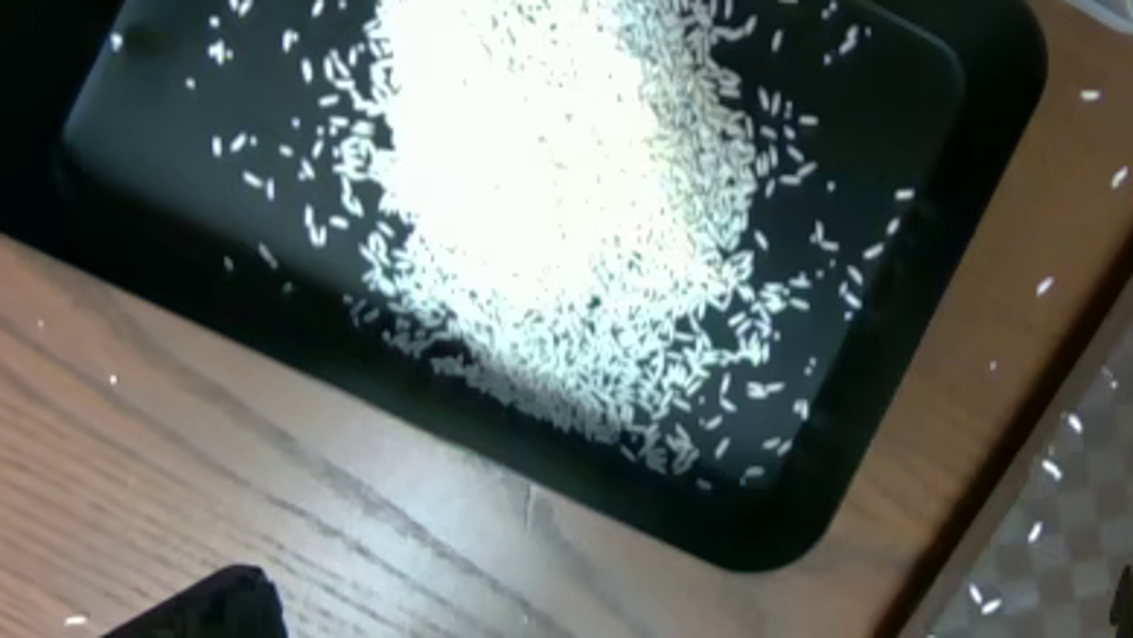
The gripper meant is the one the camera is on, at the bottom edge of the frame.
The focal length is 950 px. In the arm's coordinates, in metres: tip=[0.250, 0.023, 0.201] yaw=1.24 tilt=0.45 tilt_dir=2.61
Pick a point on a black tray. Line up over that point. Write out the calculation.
Black tray: pixel (94, 193)
Going straight down, the gripper lands at: (628, 370)
Offset right in the picture ≈ -0.164 m
Offset up in the picture ≈ 0.054 m
Picture right, in the arm's axes = (cos(yaw), sin(yaw)) = (cos(1.24), sin(1.24)) = (0.325, 0.946)
Picture up, in the arm's axes = (-sin(yaw), cos(yaw)) = (-0.946, 0.325)
Move = offset right × picture right + offset up × picture up = -0.164 × (0.325, 0.946) + 0.054 × (-0.946, 0.325) = (-0.104, -0.138) m
Target = tip + move = (0.250, 0.023) + (-0.104, -0.138) = (0.146, -0.115) m
Distance to move = √((-0.104)² + (-0.138)²) = 0.173 m
Lined up already (within 0.02 m)? 0.173 ≥ 0.02, so no
